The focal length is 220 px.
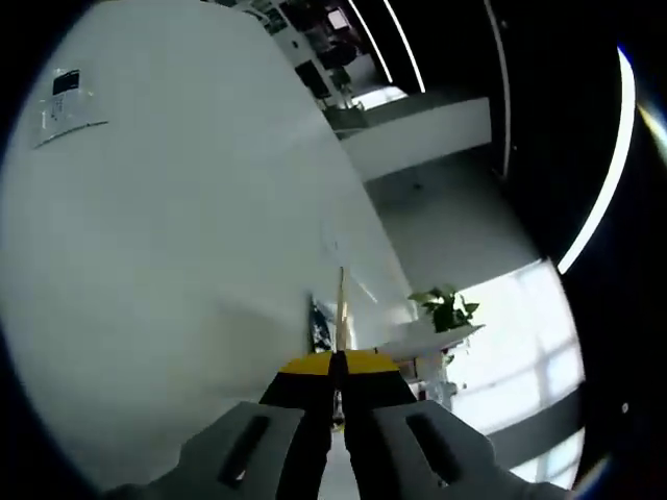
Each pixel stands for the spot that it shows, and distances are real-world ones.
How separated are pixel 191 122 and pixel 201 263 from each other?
11.9cm

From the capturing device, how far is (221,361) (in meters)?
0.11

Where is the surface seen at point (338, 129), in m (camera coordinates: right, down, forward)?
(0.006, -0.914, 1.507)

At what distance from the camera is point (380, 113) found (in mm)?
2368

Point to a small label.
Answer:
(65, 99)

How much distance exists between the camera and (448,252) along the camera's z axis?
8.335ft

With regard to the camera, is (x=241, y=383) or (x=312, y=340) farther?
(x=312, y=340)

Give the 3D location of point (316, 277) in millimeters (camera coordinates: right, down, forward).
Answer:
(-25, 33, 262)

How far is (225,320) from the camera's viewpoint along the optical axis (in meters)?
0.12

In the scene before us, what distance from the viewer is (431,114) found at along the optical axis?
2.07m

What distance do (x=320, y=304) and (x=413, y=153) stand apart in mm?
2795

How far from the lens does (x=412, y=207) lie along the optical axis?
3.09 meters

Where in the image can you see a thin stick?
(340, 314)

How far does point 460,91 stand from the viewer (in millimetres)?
2009

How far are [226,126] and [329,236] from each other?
0.744 feet

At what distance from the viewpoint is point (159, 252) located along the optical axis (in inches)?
3.64

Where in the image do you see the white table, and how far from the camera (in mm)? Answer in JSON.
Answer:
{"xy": [156, 229], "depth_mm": 93}

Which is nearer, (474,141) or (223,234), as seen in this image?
(223,234)

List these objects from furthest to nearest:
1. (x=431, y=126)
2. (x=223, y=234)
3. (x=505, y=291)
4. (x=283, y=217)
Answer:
(x=431, y=126)
(x=505, y=291)
(x=283, y=217)
(x=223, y=234)

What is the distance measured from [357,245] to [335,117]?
154.0 centimetres
